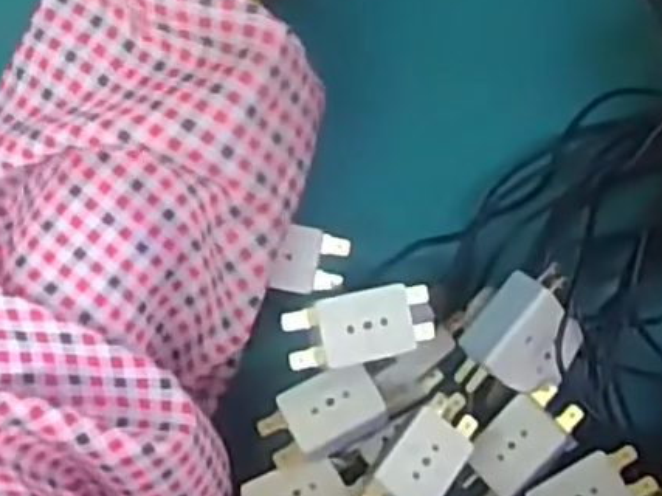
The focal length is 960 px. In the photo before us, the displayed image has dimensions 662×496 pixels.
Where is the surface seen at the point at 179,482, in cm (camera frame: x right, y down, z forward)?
(-5.6, 8.7, 35.6)

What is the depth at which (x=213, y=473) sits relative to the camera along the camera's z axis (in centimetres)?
37.1

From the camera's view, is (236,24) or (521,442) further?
(521,442)

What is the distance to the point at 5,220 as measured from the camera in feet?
1.281

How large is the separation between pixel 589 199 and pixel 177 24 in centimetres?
18.4

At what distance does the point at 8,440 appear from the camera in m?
0.333

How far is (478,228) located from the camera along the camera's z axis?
0.423 meters

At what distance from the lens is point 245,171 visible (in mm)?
346

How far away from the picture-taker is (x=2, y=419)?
319 millimetres

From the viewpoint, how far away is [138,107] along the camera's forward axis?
13.63 inches

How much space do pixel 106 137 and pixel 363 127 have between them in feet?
0.542

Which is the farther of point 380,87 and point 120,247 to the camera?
point 380,87

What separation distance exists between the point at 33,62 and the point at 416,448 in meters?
0.209

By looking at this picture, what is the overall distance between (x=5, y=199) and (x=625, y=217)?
0.256 m

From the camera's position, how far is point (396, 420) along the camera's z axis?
396 millimetres

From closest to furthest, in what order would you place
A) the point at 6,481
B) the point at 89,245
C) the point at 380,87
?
the point at 6,481
the point at 89,245
the point at 380,87

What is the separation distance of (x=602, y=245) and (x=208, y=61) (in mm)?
181

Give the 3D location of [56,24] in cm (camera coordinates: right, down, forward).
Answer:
(-10.4, -8.5, 37.0)

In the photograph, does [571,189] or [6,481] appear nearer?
[6,481]

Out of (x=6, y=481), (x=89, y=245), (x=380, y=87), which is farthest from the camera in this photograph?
(x=380, y=87)

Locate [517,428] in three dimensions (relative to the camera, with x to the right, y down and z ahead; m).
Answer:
(0.078, 0.075, 0.397)

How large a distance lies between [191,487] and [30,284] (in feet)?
0.317

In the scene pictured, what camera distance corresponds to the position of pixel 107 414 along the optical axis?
1.175 ft
